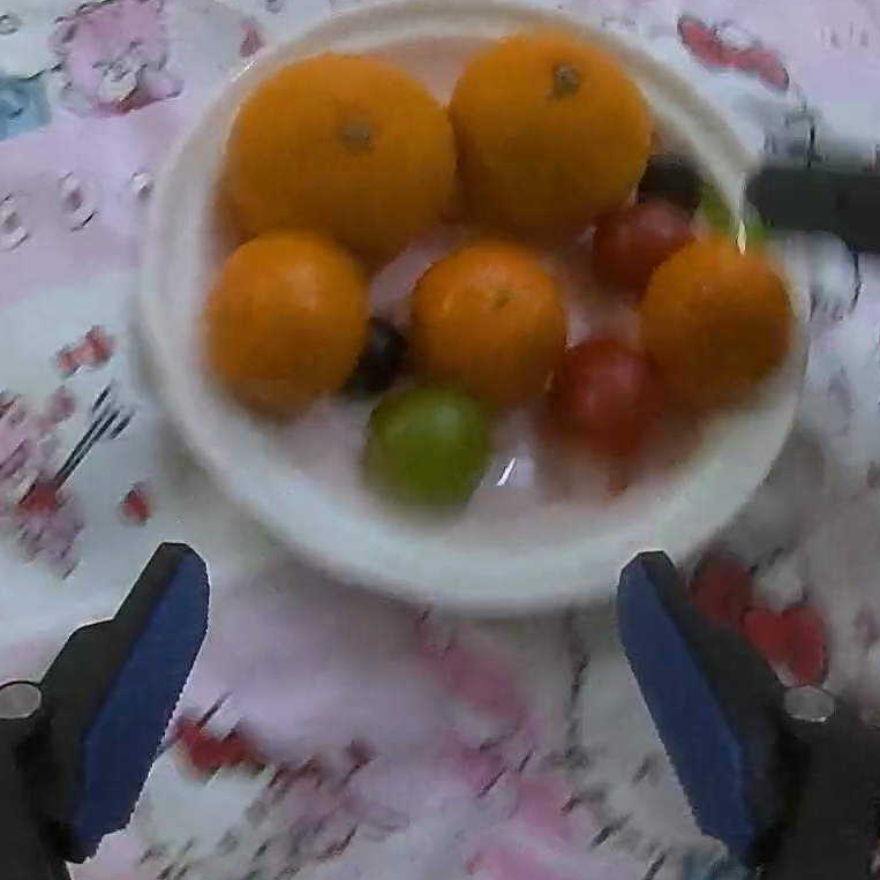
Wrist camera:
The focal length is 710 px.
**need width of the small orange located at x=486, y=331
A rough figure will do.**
4 cm

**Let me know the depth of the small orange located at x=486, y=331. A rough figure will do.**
18 cm

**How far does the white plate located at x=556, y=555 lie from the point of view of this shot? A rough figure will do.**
17 cm

